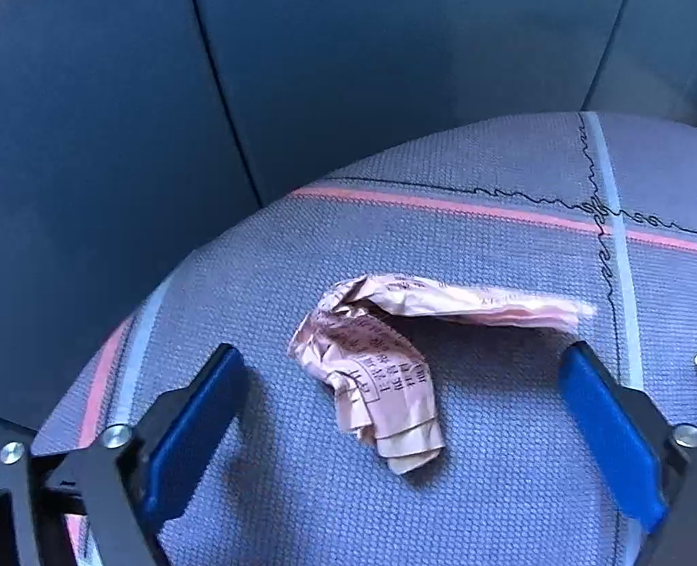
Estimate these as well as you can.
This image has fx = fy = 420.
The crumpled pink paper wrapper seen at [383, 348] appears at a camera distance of 103 mm.
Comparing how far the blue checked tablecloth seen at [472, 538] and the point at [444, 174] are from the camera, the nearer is the blue checked tablecloth seen at [472, 538].
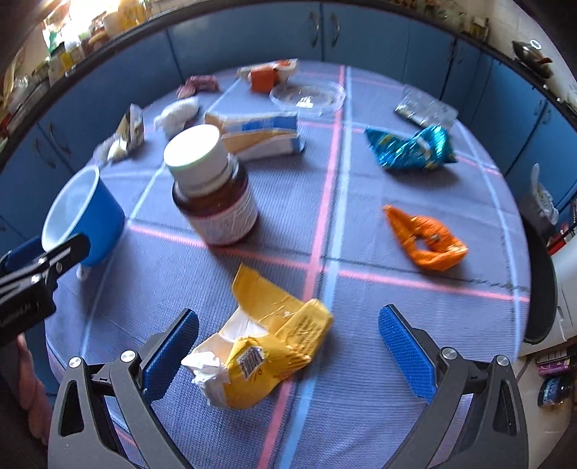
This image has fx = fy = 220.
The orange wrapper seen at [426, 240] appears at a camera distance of 127 mm.
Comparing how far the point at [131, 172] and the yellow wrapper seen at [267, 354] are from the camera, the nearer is the yellow wrapper seen at [267, 354].
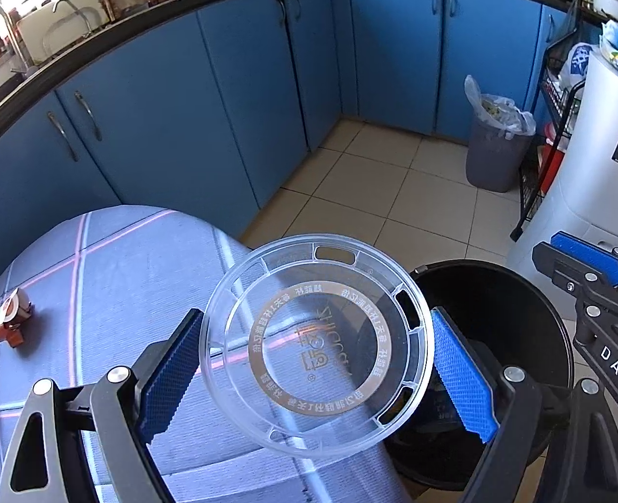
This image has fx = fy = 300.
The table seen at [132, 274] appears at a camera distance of 233 mm.
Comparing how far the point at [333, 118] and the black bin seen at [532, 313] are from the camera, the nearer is the black bin seen at [532, 313].
